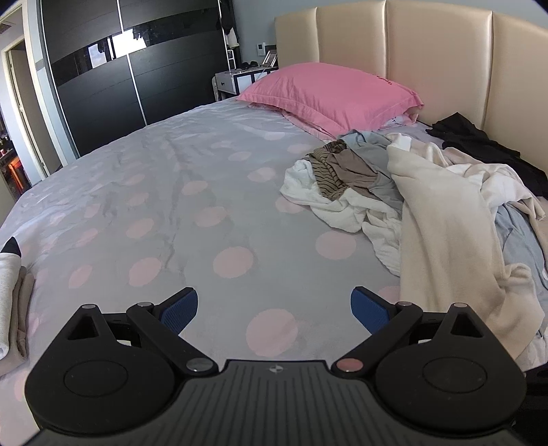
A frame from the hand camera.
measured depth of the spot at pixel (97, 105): 1.69 metres
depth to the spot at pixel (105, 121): 1.81 metres
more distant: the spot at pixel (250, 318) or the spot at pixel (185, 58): the spot at pixel (185, 58)
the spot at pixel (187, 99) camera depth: 2.11 metres
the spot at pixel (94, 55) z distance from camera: 1.42 metres
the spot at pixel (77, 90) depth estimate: 1.50 metres
